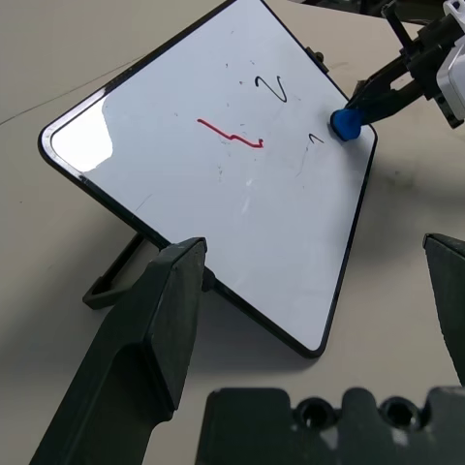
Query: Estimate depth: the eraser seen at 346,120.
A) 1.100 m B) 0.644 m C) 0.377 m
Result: C
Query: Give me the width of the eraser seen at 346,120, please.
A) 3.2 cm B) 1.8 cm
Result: A
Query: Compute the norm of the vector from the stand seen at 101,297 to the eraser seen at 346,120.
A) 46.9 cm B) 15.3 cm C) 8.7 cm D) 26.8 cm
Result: D
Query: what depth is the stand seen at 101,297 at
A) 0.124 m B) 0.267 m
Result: B
